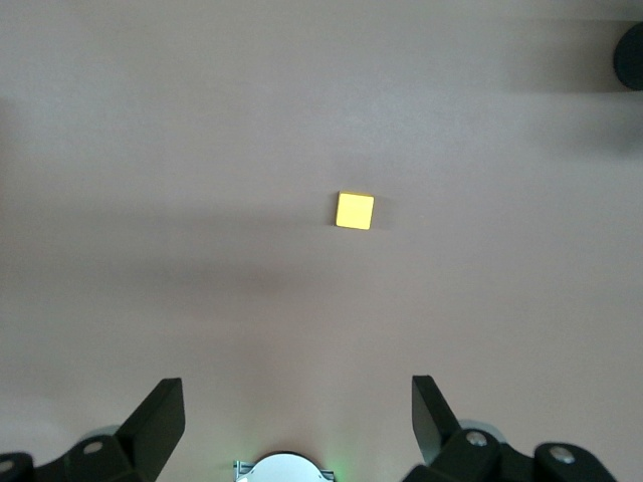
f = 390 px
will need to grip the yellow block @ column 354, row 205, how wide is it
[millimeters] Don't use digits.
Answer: fifty millimetres
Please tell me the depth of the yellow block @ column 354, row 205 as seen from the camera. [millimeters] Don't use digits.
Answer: five hundred seventy millimetres
